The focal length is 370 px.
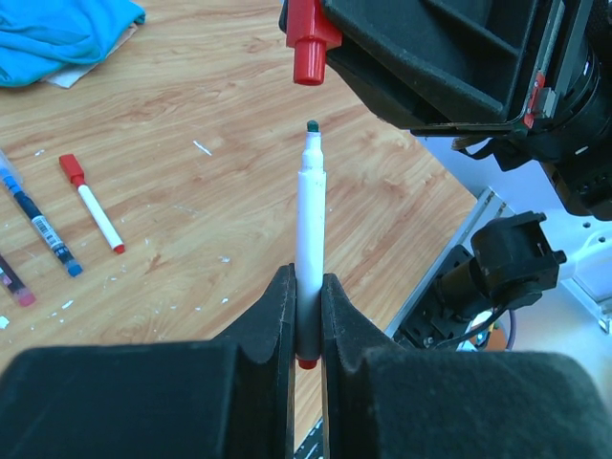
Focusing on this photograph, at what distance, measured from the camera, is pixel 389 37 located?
0.11m

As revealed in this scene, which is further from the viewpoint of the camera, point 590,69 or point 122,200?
point 122,200

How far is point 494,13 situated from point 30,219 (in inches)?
13.87

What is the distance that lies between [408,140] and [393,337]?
0.38m

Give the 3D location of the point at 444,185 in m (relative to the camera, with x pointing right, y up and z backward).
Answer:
(0.225, 0.080, -0.634)

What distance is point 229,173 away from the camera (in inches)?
16.98

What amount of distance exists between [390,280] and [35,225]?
36.5 centimetres

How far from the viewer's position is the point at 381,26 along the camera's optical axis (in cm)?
10.8

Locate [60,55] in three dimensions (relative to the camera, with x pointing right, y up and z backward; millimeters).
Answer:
(-252, 177, -369)

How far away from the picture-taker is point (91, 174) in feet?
1.16

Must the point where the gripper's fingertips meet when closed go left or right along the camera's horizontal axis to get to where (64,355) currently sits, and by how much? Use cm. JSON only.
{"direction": "left", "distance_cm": 2.2}

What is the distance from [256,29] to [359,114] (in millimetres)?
221

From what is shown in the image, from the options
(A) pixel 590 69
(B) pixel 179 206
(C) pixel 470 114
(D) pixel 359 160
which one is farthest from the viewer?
(D) pixel 359 160

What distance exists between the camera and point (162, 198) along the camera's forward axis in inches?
14.72

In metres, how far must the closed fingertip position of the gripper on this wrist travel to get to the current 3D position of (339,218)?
0.33

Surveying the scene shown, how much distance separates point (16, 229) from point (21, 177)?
0.160 ft

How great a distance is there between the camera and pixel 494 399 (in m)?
0.03

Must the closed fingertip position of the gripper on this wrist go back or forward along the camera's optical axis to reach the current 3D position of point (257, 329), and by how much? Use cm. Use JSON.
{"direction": "back", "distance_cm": 6.1}

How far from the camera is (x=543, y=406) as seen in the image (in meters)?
0.03

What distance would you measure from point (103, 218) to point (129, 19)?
272mm

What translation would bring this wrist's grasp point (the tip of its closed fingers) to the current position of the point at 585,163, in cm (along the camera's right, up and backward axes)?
(16.9, 6.1, -7.7)

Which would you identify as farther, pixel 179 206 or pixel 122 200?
pixel 179 206

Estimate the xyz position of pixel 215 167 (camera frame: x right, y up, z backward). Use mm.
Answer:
(-110, 74, -426)

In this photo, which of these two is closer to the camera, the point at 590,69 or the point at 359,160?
the point at 590,69

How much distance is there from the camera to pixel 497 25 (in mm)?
137

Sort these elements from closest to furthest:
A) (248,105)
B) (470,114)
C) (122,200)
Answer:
(470,114)
(122,200)
(248,105)

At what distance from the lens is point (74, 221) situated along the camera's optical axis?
32.2 centimetres
